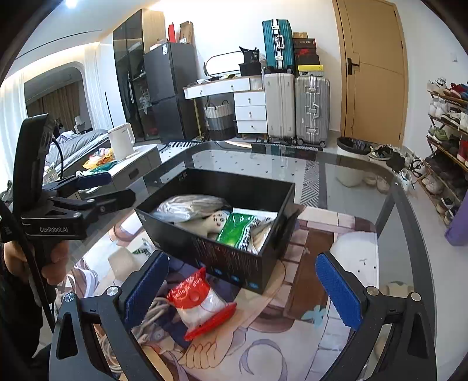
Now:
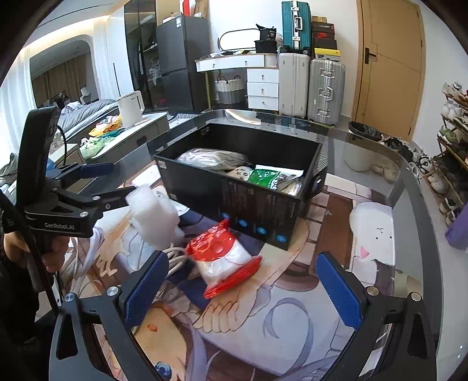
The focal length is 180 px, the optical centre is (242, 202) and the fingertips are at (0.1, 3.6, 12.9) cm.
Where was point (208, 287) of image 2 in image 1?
[188, 330]
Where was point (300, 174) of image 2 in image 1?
[274, 217]
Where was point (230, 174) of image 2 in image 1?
[207, 222]
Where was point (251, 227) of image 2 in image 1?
[226, 275]
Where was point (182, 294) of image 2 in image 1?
[168, 335]
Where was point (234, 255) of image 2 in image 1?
[209, 303]
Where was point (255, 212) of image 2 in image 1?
[226, 264]
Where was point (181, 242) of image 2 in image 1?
[163, 291]
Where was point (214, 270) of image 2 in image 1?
[192, 316]
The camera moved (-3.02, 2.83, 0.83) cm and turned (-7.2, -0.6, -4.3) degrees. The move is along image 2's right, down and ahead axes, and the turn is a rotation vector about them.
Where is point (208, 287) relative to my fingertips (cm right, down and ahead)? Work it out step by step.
In image 1: (188, 330)
Lens distortion: too large to triangulate
Depth by eye: about 14.0 cm
Right of the camera: about -2.9 cm
Down from the camera: about 7.2 cm
Offset = (right, down, depth) - fingertips = (-2.9, 7.2, 14.0) - (0.1, 3.6, 12.9) = (-3.0, 3.6, 1.1) cm
Is that point where the fingertips would close? no
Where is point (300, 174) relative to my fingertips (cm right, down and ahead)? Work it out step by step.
In image 1: (274, 217)
Lens distortion: too large to triangulate
Depth by eye: about 21.5 cm
Right of the camera: about 7.2 cm
Down from the camera: about -3.6 cm
Offset = (right, down, depth) - fingertips = (7.2, -3.6, 21.5) - (0.1, 3.6, 12.9) = (7.1, -7.2, 8.6) cm
Is that point where the fingertips would close? no
